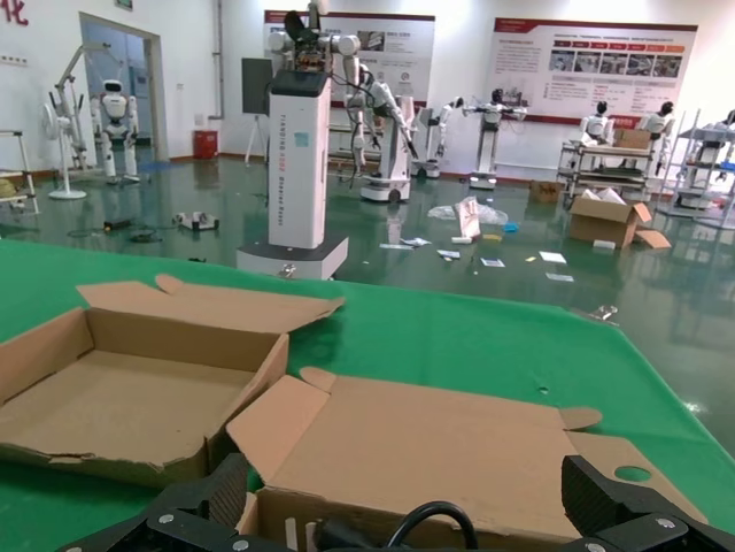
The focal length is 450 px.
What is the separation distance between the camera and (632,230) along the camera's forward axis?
14.482 feet

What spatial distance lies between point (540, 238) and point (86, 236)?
4118 mm

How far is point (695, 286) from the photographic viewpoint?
341.7cm

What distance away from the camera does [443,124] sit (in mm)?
6480

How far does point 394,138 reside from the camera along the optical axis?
5.56 m

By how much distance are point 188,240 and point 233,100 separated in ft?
14.01

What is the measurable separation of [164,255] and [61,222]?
1415 mm

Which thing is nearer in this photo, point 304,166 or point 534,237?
point 304,166

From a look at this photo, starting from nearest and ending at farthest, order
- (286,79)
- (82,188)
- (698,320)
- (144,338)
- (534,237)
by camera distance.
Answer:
(144,338) → (286,79) → (698,320) → (534,237) → (82,188)

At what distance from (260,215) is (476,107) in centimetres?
355.8

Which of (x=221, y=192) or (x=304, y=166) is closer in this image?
(x=304, y=166)

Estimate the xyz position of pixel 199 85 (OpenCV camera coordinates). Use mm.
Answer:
(-2611, -2949, 6833)

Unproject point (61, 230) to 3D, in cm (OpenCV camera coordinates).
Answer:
(-261.7, -40.7, 377.7)

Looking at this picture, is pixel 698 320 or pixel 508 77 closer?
pixel 698 320

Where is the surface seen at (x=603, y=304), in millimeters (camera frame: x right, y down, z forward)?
(1549, 169, 2968)

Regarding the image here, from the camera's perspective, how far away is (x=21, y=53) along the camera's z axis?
15.313 feet

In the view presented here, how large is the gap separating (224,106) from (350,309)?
7438 millimetres

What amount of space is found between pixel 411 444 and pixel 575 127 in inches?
276.58

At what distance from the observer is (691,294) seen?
3246 millimetres

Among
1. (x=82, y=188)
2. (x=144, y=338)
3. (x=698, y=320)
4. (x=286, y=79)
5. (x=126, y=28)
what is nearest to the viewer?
(x=144, y=338)

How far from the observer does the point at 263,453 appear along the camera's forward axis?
12.44 inches

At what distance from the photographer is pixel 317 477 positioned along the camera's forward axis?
0.31 metres

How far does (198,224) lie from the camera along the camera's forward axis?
404.0 centimetres
